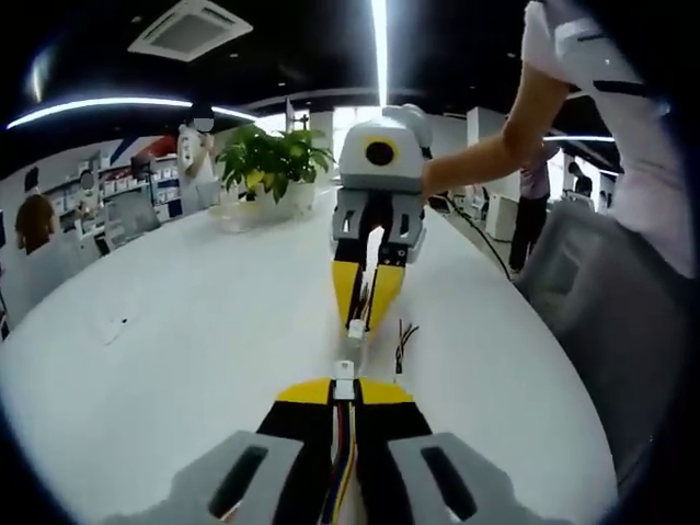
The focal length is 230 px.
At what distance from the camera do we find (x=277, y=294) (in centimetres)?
30.2

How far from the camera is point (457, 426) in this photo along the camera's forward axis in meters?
0.125

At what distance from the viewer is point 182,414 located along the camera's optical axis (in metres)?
0.120

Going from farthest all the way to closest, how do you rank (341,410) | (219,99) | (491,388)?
1. (219,99)
2. (491,388)
3. (341,410)

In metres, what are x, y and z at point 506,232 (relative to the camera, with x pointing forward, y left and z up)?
(3.214, -2.627, 0.522)

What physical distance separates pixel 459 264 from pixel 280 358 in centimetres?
34.5

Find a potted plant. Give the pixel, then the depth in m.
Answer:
(267, 161), 0.585 m

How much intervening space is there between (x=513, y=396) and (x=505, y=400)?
0.011 metres

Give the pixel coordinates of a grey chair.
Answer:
(597, 295)

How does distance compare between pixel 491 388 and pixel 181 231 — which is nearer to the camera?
pixel 491 388

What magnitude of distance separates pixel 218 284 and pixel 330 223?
1.319 ft

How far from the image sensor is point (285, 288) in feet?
1.038

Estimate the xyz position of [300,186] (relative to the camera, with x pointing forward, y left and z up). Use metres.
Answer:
(0.667, 0.149, 0.231)

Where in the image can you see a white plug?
(355, 328)

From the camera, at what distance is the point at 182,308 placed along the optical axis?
257 mm

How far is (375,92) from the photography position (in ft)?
13.952

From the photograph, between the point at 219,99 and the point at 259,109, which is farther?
the point at 259,109

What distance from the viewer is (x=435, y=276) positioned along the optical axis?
35.1 cm

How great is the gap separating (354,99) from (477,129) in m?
2.994

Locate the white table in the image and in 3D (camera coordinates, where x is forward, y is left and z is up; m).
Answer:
[196, 328], at (0.224, 0.183, -0.077)

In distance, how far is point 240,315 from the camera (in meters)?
0.254
